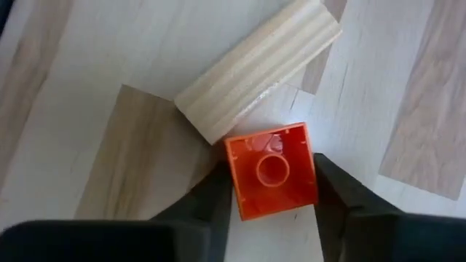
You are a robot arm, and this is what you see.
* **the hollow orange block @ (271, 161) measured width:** 3.0 centimetres
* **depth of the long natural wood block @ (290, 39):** 9.0 centimetres
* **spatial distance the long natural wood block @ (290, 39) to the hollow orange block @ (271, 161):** 4.7 centimetres
